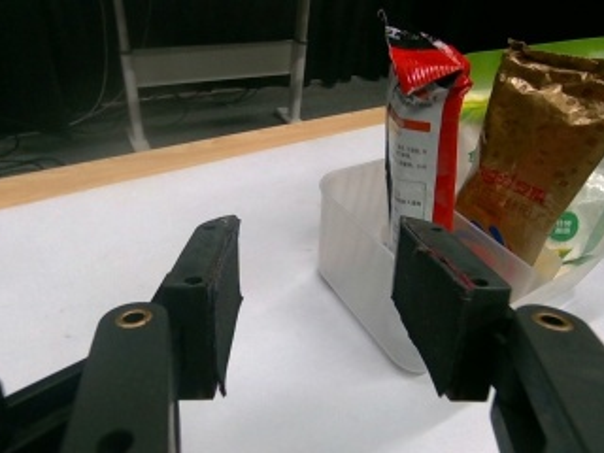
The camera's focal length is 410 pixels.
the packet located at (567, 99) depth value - 10 inches.
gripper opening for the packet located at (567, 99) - 3 inches.
